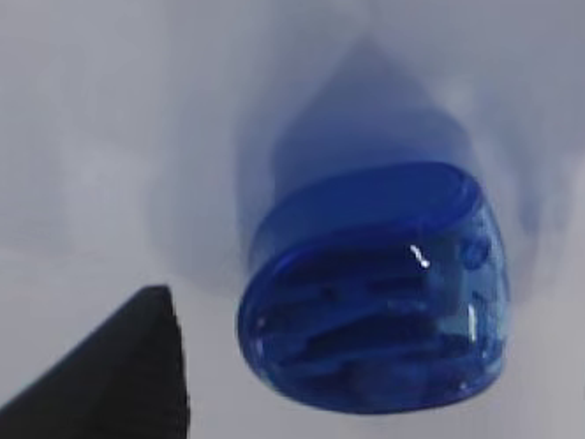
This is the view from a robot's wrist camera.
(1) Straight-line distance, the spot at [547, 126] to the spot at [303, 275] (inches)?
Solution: About 1.7 in.
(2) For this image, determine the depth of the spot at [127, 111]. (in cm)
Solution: 13.2 cm.
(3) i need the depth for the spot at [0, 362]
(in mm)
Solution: 161 mm from the camera.
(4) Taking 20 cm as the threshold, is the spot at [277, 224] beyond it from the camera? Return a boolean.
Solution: False
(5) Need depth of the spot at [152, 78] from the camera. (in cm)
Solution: The spot at [152, 78] sits about 12.9 cm away.
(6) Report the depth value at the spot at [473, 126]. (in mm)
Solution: That's 130 mm.
